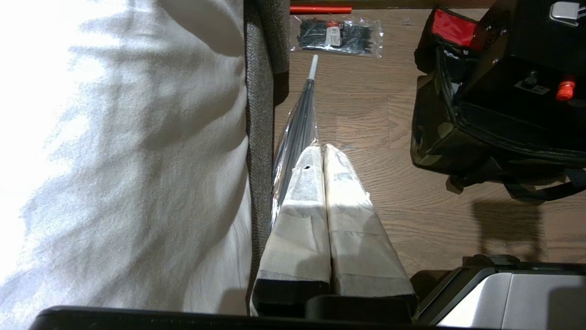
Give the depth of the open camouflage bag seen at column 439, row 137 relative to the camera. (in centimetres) approximately 55.9 cm
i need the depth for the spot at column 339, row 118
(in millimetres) approximately 694 mm
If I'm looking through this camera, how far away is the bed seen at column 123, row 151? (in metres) approximately 0.135 m
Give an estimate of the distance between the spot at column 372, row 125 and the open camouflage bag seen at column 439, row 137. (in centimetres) approximately 16.2 cm
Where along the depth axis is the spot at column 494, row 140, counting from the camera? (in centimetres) approximately 50.5 cm
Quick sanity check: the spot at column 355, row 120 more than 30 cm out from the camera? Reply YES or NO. YES
